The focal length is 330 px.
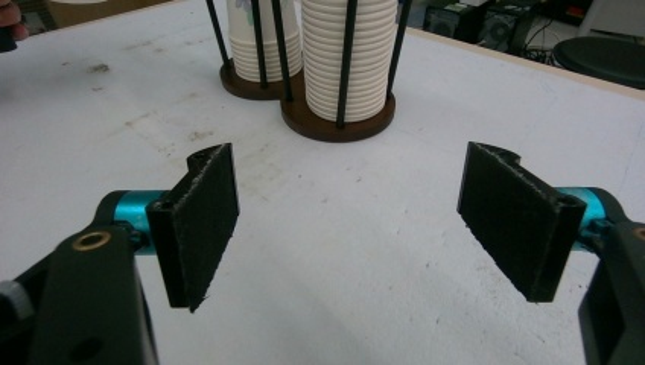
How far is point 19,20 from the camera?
0.325 m

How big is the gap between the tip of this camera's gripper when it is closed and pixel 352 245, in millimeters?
95

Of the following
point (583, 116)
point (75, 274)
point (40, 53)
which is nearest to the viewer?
point (75, 274)

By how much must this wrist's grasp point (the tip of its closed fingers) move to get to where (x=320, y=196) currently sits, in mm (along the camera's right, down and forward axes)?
(-10, 1, 120)

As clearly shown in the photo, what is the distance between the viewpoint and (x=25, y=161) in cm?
26.7

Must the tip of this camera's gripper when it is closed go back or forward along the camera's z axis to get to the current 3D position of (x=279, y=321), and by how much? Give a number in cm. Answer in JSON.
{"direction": "forward", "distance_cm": 5.7}

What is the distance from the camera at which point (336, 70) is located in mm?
247

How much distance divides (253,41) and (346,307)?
249mm

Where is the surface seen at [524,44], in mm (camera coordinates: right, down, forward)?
(976, -667, 1576)

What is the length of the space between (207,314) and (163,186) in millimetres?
113

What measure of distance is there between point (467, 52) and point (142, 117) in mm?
376

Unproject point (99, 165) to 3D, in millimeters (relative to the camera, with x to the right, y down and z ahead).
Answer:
(-177, -15, 262)

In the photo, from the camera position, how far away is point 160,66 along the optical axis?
393 mm

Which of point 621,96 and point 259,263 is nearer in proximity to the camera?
point 259,263

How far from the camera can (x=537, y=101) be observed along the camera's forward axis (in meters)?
0.319

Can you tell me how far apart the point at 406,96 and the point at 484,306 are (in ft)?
0.714

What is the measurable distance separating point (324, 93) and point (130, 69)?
0.269 m

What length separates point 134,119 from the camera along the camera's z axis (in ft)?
1.017

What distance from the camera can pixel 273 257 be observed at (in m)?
0.197

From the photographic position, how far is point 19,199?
0.236 meters

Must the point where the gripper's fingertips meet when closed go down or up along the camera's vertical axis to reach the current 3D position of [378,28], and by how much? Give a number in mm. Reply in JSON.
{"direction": "up", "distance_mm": 118}

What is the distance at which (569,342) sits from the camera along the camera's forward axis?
0.158 metres

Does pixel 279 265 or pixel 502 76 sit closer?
pixel 279 265

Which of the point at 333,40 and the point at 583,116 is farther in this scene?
the point at 583,116

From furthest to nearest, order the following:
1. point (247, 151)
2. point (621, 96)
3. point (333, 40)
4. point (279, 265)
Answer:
point (621, 96)
point (247, 151)
point (333, 40)
point (279, 265)

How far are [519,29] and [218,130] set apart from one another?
1.656m

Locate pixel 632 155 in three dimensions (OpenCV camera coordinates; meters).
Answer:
(0.243, -0.021, 0.256)
